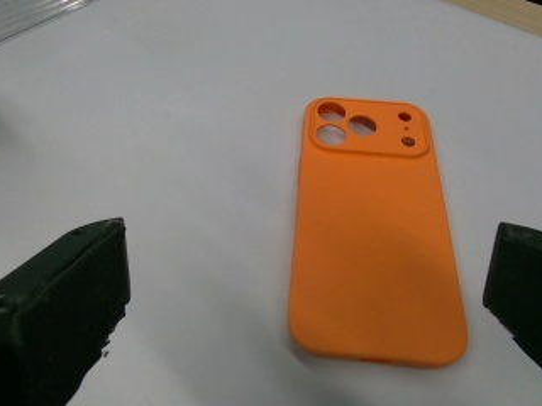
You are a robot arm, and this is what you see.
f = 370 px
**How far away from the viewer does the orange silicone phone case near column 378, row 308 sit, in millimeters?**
156

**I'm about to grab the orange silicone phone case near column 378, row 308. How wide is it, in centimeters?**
7.4

